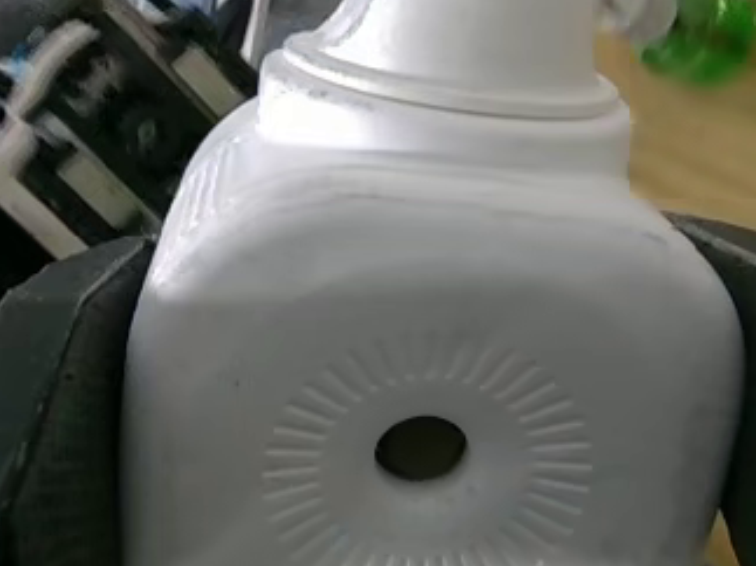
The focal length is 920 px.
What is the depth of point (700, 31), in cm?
37.5
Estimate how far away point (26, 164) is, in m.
0.193
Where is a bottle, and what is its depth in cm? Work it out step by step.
Location: (431, 401)
Opposite edges: (144, 292), (739, 381)
Size in the image = sqrt((739 - 144)^2 + (381 - 292)^2) = 602 px
Real size ≈ 5.3 cm
Distance = focal length * real size / size in the image = 920 * 5.3 / 602 = 8.1 cm
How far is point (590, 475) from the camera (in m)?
0.083
